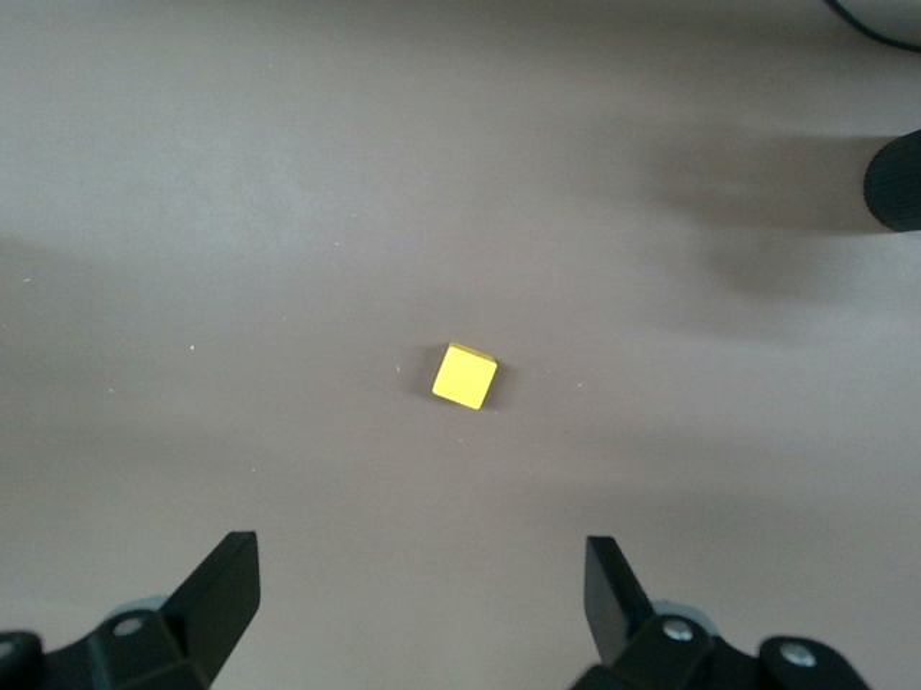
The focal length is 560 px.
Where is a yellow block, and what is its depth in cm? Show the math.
Pixel: (468, 370)
Edge pixels: (454, 402), (475, 351)
Apparent span = √((475 − 454)² + (402 − 351)²) = 55 px
Real span ≈ 5.3 cm
Depth = focal length × real span / apparent span = 560 × 5.3 / 55 = 54.0 cm
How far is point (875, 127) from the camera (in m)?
0.553
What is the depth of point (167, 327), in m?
0.587
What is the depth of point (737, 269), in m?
0.571
